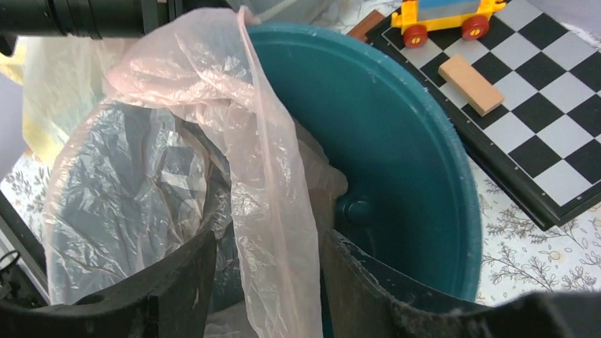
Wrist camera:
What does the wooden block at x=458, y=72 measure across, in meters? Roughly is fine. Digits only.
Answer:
0.03
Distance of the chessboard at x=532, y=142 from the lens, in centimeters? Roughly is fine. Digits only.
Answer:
36
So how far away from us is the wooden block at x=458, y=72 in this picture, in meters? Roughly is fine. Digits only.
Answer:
0.39
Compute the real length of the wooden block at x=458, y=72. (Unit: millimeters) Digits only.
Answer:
76
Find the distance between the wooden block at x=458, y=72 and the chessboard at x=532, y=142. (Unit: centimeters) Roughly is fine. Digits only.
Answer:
11
